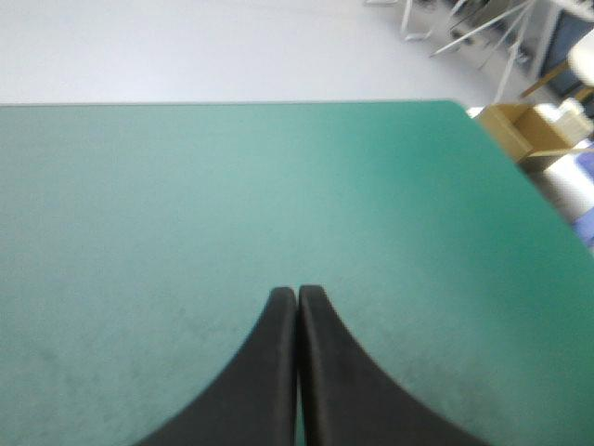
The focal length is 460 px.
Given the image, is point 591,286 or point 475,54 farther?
point 475,54

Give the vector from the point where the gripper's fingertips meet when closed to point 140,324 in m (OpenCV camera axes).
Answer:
(-0.128, 0.072, 0.262)

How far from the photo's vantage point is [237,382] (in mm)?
76

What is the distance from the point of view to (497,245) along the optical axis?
62.9cm

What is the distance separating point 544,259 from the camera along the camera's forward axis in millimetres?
648

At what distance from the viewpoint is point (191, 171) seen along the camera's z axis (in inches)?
20.64

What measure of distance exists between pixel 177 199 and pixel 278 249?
121mm

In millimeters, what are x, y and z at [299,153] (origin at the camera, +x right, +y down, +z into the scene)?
(9, -64, 634)

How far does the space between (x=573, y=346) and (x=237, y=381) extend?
610 mm

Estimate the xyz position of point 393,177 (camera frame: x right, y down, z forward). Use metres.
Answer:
(0.146, -0.032, 0.666)

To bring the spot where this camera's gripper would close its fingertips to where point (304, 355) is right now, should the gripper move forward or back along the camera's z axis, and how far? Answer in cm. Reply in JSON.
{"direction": "back", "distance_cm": 2.8}

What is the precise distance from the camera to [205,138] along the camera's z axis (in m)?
0.571

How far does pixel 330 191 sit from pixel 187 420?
546mm

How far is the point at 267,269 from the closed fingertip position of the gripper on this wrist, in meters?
0.360

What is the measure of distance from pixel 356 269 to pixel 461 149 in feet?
1.207

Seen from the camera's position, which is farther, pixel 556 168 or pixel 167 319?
pixel 556 168

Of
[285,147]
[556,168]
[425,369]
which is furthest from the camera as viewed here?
[556,168]

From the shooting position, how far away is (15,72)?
5.228ft

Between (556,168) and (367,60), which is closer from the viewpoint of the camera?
(556,168)

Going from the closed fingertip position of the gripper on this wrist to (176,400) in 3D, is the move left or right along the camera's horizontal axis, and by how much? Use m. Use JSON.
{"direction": "left", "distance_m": 0.091}

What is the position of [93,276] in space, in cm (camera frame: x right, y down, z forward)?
(-16.9, 6.5, 39.1)

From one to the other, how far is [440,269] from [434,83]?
2648 millimetres

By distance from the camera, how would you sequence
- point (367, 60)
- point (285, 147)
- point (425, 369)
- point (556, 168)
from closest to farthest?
point (425, 369) < point (285, 147) < point (556, 168) < point (367, 60)

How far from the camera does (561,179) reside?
0.953 m

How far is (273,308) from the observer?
0.103m

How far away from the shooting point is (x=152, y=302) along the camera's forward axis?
15.70 inches

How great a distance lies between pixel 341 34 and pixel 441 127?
2.286m
